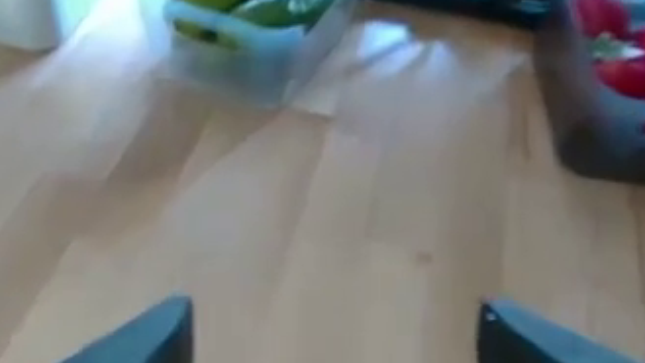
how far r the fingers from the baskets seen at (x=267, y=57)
38.5 cm

